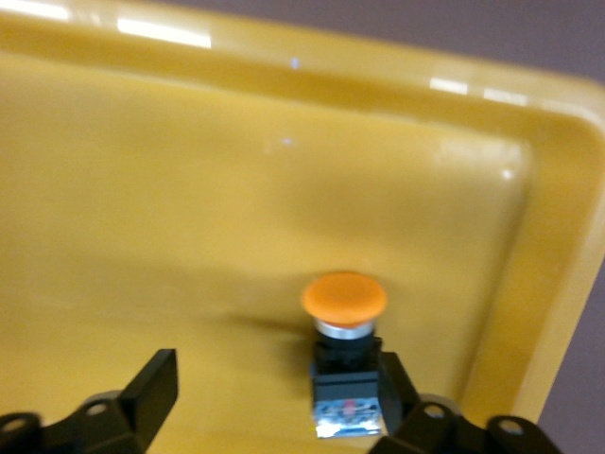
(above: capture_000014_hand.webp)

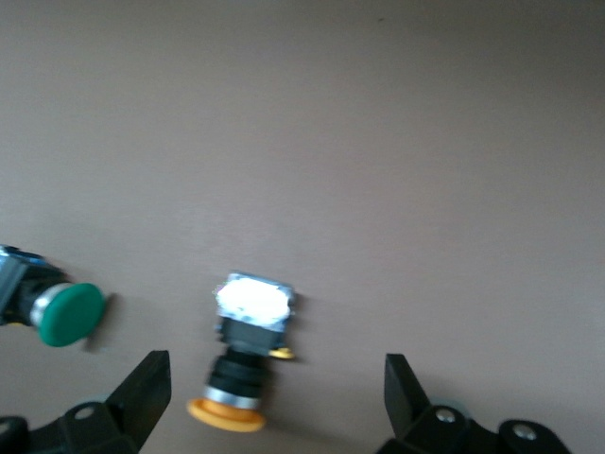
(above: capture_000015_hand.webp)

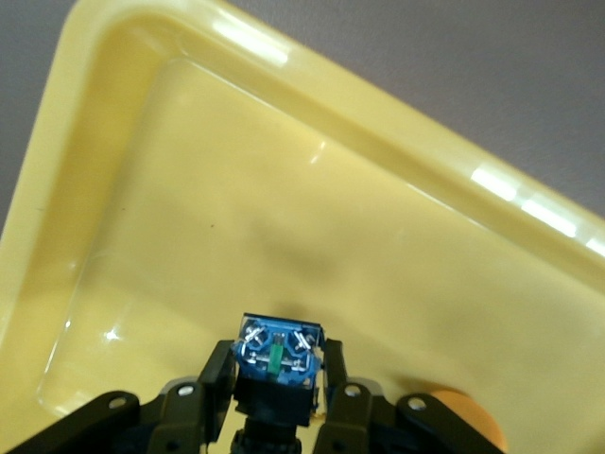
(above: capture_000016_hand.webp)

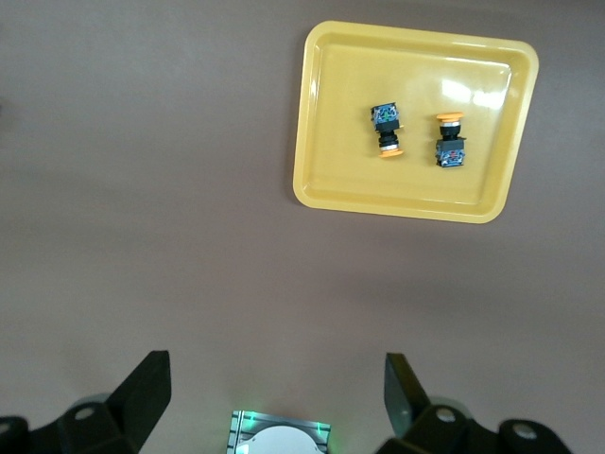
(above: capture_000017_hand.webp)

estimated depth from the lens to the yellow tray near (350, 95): 55 centimetres
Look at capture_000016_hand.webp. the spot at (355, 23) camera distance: 15 centimetres
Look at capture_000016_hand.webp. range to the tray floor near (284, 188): 17 centimetres
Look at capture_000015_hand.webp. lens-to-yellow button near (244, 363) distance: 19 centimetres
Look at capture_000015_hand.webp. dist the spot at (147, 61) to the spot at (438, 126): 22 centimetres
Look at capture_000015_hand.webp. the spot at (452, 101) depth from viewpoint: 24 centimetres
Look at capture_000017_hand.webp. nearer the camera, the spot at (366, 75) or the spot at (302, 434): the spot at (366, 75)
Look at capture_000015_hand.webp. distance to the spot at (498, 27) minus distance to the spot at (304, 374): 5 centimetres
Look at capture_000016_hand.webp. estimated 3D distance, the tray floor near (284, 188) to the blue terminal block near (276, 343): 7 centimetres
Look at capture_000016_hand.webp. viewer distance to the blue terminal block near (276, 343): 15 centimetres
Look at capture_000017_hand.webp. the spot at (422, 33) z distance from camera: 51 centimetres
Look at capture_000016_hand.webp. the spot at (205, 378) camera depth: 13 centimetres
